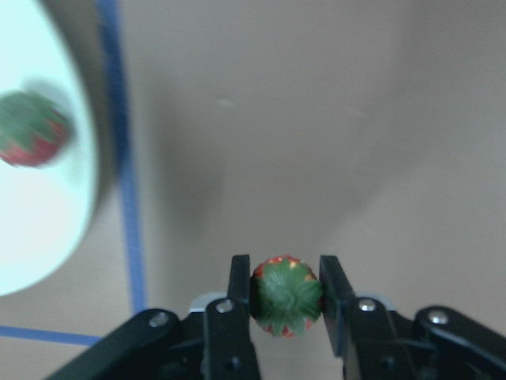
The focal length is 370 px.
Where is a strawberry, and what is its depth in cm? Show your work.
Location: (287, 290)
Edges: (286, 255), (286, 336)
Size in pixels = 336 − 255 = 81 px
Actual size ≈ 3.1 cm
Distance = focal length × actual size / size in pixels = 370 × 3.1 / 81 = 14.2 cm
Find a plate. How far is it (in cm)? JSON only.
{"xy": [46, 199], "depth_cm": 19.3}
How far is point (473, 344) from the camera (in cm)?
9.0
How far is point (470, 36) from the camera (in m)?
0.15
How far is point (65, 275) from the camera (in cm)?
21.7
